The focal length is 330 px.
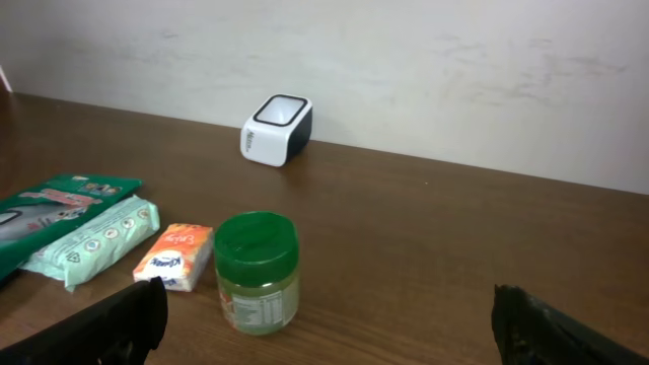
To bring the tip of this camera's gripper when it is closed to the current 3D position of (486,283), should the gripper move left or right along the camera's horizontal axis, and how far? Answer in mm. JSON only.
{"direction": "right", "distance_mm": 173}

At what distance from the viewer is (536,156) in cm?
55.7

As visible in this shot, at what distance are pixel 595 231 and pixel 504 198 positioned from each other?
11.7 centimetres

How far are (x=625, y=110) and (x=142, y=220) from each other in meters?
0.679

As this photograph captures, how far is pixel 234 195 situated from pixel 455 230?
0.306 m

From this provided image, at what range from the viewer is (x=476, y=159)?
0.591 metres

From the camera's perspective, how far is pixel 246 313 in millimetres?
258

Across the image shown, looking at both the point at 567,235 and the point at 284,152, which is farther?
the point at 284,152

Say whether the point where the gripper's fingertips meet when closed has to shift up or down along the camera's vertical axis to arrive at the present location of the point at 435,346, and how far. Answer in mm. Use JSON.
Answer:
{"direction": "down", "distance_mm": 105}

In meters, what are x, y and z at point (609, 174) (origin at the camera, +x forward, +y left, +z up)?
(0.538, -0.476, 0.010)

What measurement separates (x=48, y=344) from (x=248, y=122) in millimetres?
516

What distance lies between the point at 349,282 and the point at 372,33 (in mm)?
408

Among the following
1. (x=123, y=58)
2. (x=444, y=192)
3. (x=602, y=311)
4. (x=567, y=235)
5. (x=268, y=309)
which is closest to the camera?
(x=268, y=309)

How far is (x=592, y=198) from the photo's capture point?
51.7 centimetres

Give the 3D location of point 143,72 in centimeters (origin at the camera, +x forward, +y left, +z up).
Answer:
(71.2, 38.8, 23.7)

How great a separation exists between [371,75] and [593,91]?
0.337 m

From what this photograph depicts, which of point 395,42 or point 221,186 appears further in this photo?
point 395,42

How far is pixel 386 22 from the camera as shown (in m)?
0.529

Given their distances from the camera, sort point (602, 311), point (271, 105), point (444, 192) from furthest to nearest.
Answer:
point (271, 105) → point (444, 192) → point (602, 311)

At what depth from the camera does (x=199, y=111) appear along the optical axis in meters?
0.717

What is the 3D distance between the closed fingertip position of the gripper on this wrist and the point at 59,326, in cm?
6.1

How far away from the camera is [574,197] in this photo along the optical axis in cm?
51.7

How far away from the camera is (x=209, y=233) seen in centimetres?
35.4

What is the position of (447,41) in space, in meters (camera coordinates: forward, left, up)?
(0.516, -0.199, 0.221)

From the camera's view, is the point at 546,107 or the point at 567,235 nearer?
the point at 567,235

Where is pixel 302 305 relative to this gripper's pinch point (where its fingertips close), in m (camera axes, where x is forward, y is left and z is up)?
(0.214, 0.018, -0.082)

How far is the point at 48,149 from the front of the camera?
57.6 centimetres
